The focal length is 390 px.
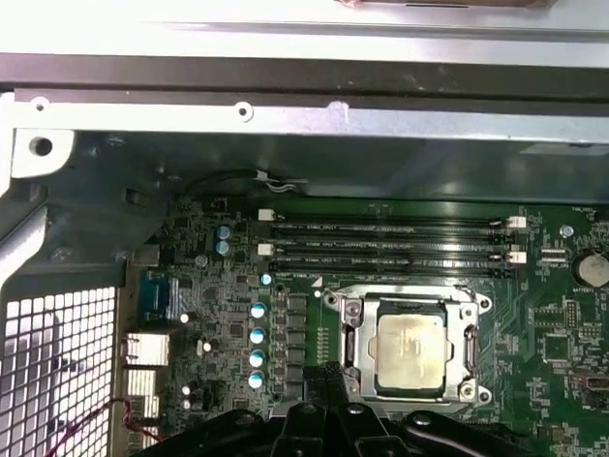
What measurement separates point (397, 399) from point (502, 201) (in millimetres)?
135

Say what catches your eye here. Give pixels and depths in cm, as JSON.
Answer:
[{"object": "silvery cpu cover", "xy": [351, 337], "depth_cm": 23.1}]

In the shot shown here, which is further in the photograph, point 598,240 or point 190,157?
point 598,240

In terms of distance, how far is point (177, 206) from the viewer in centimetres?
24.0

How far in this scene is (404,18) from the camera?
0.898 ft

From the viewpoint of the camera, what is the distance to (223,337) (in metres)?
0.23

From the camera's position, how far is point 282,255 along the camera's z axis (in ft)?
0.77

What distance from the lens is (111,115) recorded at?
0.09m

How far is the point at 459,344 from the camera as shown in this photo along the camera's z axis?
0.23 metres

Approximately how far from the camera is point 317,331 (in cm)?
23.4

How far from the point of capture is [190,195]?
0.789ft

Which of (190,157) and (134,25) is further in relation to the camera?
(134,25)

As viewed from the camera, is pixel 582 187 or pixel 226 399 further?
pixel 226 399

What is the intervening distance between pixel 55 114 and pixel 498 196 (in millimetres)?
217

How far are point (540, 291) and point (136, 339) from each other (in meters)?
0.24

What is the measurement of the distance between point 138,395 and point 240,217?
0.378ft

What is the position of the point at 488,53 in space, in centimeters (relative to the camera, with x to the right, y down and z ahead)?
(13.2, -12.5, 27.5)

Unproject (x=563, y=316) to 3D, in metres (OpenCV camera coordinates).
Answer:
(0.160, 0.054, 0.237)
